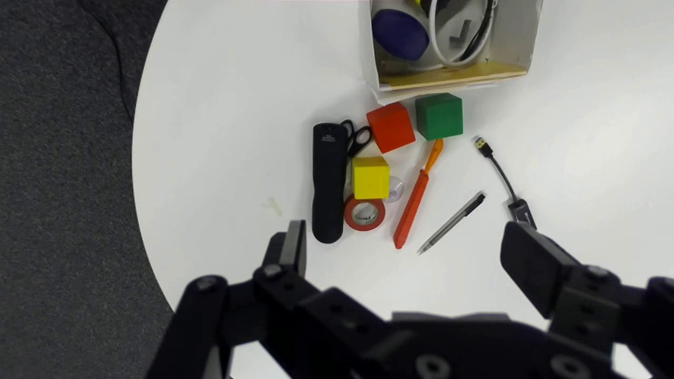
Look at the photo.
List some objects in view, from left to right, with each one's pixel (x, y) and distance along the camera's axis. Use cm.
1. black remote control: [330, 140], 50.3 cm
2. black scissors: [356, 143], 53.5 cm
3. red tape roll: [367, 215], 58.6 cm
4. yellow cube: [370, 175], 50.6 cm
5. red cube: [390, 125], 48.0 cm
6. orange knife: [400, 235], 58.6 cm
7. green cube: [438, 116], 47.9 cm
8. white cable: [453, 62], 44.6 cm
9. black adapter cable: [474, 43], 46.3 cm
10. silver pen: [475, 201], 58.7 cm
11. cardboard box: [508, 52], 45.2 cm
12. black adapter cable: [519, 210], 58.5 cm

